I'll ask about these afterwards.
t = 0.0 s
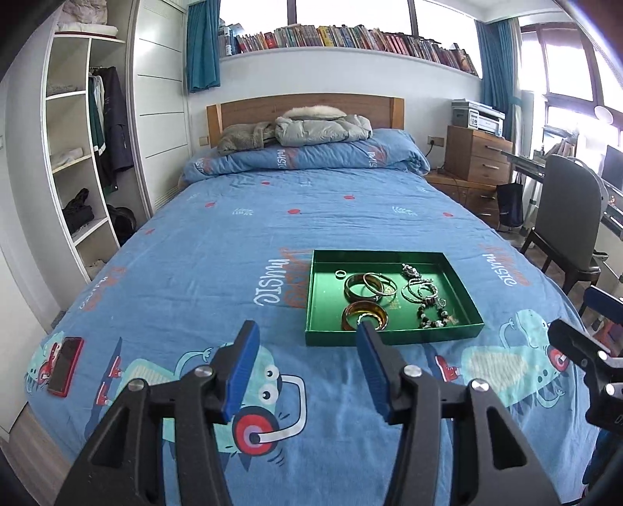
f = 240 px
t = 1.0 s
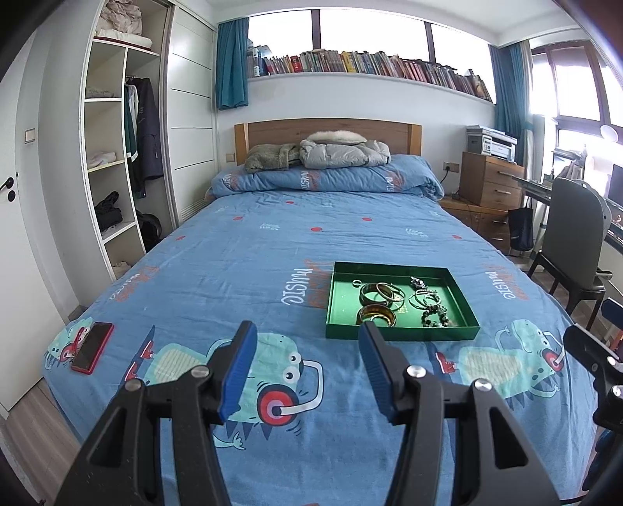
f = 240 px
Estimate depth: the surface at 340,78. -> 5.1 ft
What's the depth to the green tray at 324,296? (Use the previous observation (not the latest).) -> 1.4 ft
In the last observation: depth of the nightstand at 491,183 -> 4.7 ft
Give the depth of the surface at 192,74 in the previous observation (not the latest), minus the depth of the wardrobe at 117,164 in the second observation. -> 1.2 ft
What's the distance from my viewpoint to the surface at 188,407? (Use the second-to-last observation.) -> 0.2 ft
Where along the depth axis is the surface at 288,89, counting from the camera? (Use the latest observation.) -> 5.3 ft
